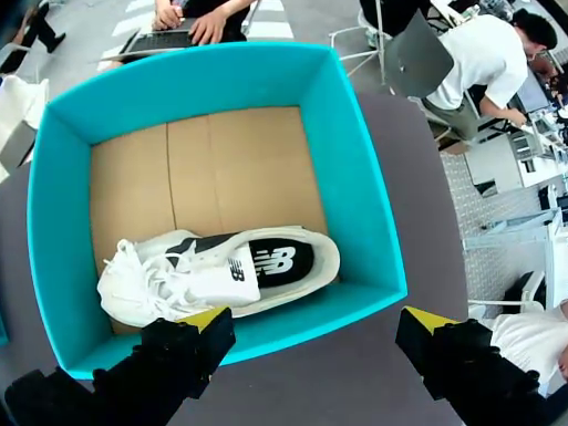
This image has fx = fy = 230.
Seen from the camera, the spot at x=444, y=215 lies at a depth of 40.4 cm.
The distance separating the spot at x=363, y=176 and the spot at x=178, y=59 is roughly 24.1 cm.
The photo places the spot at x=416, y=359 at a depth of 7.4 cm.
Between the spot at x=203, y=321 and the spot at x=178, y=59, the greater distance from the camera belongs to the spot at x=178, y=59.
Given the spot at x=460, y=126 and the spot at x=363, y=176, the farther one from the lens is the spot at x=460, y=126.
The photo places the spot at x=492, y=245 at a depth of 101.0 cm.
